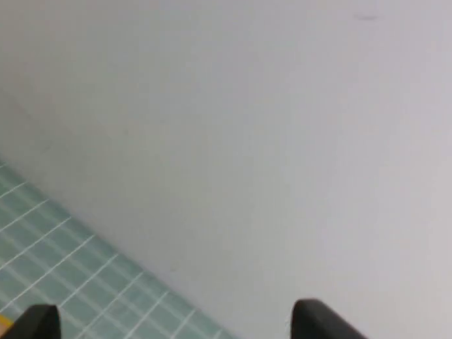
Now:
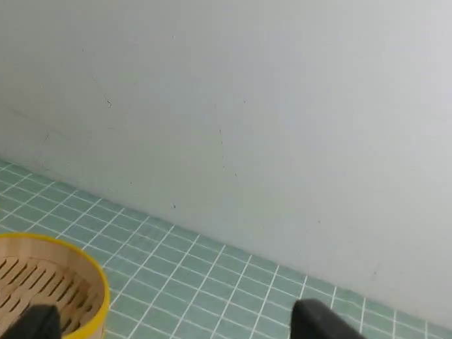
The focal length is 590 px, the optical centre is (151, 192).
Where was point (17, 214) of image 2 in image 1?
out of view
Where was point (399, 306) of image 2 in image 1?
out of view
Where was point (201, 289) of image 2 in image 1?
out of view
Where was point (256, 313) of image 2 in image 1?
out of view
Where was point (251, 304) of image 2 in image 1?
out of view
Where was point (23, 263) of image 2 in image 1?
out of view
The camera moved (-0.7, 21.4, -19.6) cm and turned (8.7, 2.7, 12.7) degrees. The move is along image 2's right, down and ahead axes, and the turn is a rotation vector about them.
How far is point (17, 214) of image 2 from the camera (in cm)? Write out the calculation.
Match in image 1: out of view, so can't triangulate
Estimated depth ≈ 98.4 cm
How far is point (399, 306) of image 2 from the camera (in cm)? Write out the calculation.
Match in image 1: out of view, so can't triangulate
Estimated depth ≈ 94.3 cm
